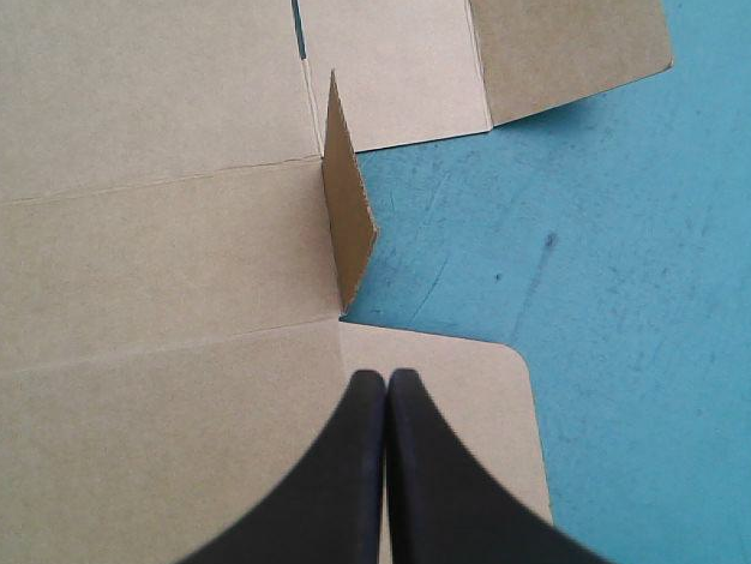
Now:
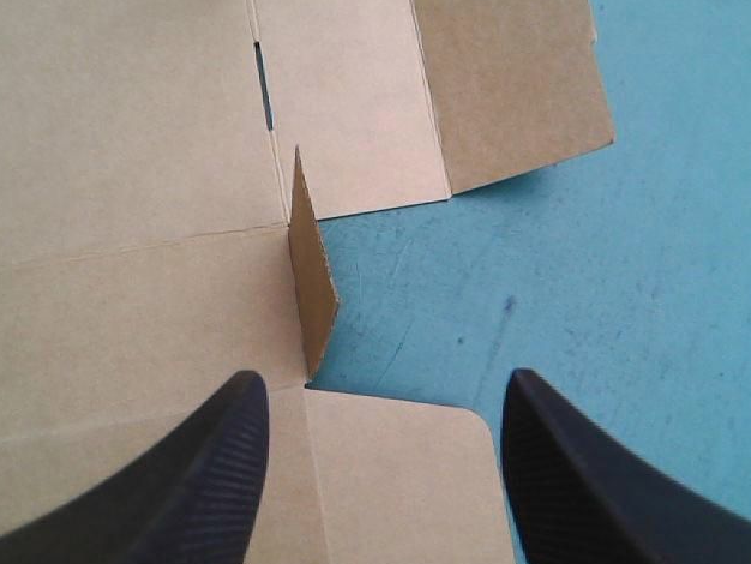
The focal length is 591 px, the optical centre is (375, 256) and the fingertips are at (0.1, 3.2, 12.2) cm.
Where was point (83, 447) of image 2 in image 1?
[121, 374]
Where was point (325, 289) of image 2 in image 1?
[363, 220]
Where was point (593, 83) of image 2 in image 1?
[650, 3]
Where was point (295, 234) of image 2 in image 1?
[330, 166]
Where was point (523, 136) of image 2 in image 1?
[572, 61]
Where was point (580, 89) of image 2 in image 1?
[636, 9]
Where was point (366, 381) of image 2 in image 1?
[400, 315]
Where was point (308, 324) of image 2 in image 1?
[343, 257]
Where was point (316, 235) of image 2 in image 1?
[353, 165]
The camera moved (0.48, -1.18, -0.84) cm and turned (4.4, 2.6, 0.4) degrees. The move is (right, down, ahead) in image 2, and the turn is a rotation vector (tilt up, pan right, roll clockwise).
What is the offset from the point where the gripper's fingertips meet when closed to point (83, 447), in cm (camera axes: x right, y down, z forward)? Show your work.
In image 1: (121, 374)
Lens distortion: small, but the shift is too small to rely on once the turn is undone
Depth ~ 32.1 cm
Right of the camera ~ -15.7 cm
Down from the camera ~ 10.2 cm
From the fingertips = (right, down, depth) - fingertips = (-15.7, 10.2, 32.1) - (0.1, 3.2, 12.2) = (-15.8, 7.0, 19.9) cm
Between the fingers? no
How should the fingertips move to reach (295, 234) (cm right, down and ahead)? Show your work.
In image 1: (330, 166)
Lens distortion: small
With the camera's turn undone = (330, 166) rotated by (-4.4, -2.6, -0.4) degrees = (303, 212)
Shift in y = 212 - 234 = -22 px
Pixels from centre = 212 - 256 = -44 px
Depth = (focal length * move down - pixels from centre * move ahead) / shift = (591 * (-1.18) - (-44) * (-0.84)) / (-22) = (-697.38 - 36.96) / (-22) = -734.34 / (-22) = 33.4 cm
Right of the camera = (x - centre x) * depth / focal length = (295 - 375) * 33.4 / 591 = -4.5 cm
Down from the camera = (y - centre y) * depth / focal length = (234 - 256) * 33.4 / 591 = -1.2 cm
From the fingertips = (right, down, depth) - fingertips = (-4.5, -1.2, 33.4) - (0.1, 3.2, 12.2) = (-4.6, -4.4, 21.2) cm
Between the fingers? no
